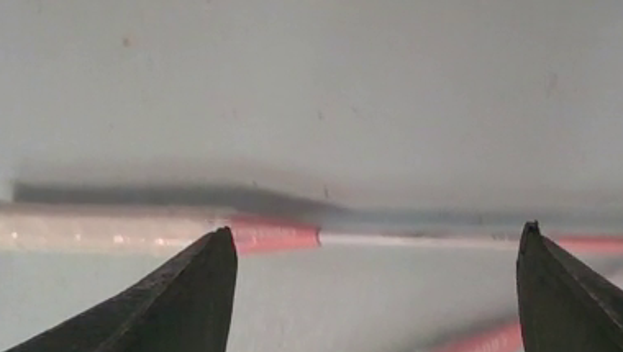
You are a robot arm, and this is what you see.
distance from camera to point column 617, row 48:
0.283 m
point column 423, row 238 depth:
0.319 m
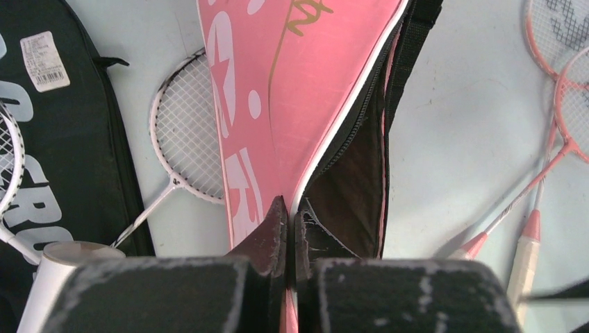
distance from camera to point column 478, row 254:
0.426 m
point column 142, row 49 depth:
0.364 m
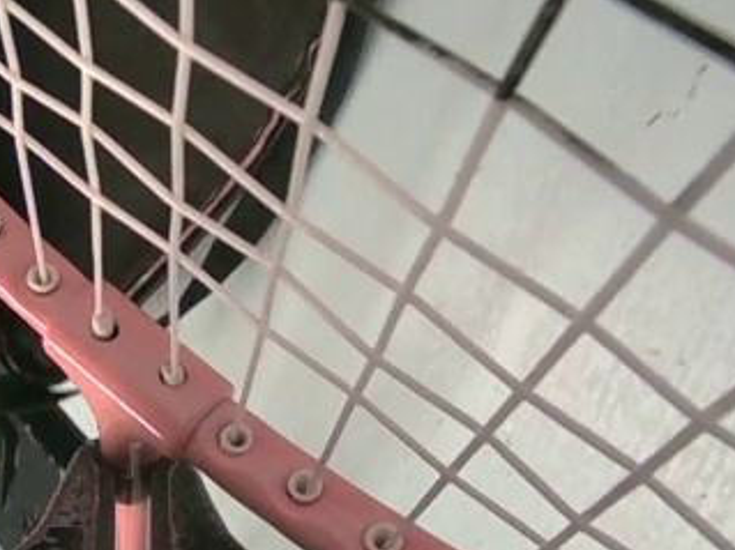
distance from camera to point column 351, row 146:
0.329 m
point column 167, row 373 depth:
0.122 m
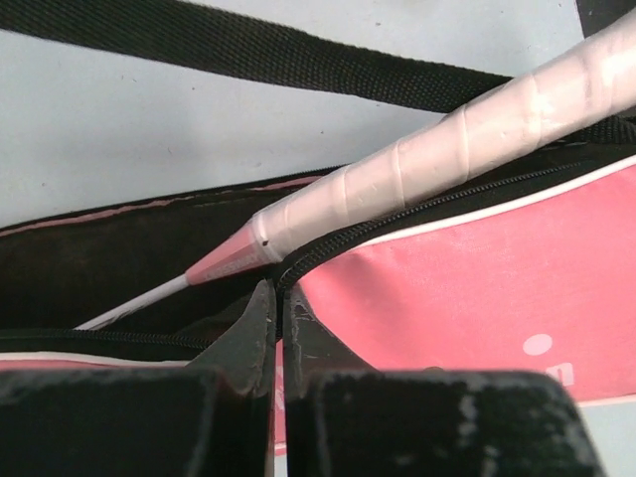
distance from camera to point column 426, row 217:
0.159 m
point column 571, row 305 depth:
0.191 m
